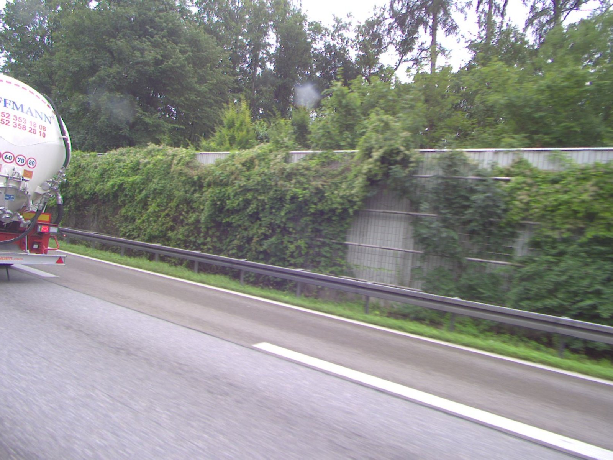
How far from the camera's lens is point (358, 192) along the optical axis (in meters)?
10.7

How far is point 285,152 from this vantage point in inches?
508

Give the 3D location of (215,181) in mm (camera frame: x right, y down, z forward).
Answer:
(-3237, -1655, 13440)

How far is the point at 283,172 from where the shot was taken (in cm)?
1223

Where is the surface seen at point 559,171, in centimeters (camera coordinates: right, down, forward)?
(591, -131, 902)

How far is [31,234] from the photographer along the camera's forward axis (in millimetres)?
7366

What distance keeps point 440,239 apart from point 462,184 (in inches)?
72.8

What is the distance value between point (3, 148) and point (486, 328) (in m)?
10.4

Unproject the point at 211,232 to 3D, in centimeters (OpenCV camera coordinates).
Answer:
(-348, 9, 1383)

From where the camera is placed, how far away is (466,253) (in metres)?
9.91

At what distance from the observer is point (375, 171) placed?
33.4 feet

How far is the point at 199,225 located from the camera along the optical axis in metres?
14.2

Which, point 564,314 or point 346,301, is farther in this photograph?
point 346,301

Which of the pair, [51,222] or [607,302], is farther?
[607,302]

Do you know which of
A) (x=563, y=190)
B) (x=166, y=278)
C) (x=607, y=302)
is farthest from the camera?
(x=166, y=278)

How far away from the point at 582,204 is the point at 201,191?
11608mm

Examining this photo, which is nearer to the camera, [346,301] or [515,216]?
[515,216]

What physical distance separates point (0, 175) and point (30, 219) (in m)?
0.79

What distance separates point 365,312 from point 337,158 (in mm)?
4784

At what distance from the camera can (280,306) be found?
8.69 meters

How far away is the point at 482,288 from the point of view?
31.2ft

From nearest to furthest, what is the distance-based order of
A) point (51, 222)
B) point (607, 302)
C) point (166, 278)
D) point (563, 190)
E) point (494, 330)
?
point (51, 222), point (607, 302), point (563, 190), point (494, 330), point (166, 278)

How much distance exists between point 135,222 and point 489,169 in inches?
545
